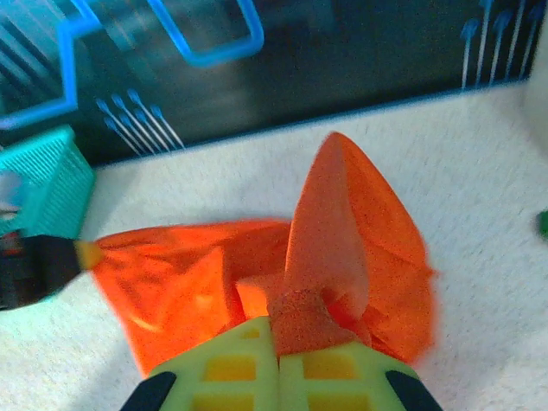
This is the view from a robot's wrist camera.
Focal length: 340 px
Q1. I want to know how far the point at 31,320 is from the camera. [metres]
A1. 0.561 metres

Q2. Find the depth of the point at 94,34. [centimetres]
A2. 49.4 centimetres

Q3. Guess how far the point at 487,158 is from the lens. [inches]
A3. 16.6 inches

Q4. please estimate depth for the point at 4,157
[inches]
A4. 27.6 inches

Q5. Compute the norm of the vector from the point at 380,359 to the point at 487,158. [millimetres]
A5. 443 millimetres

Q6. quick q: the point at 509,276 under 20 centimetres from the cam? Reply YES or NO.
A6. NO

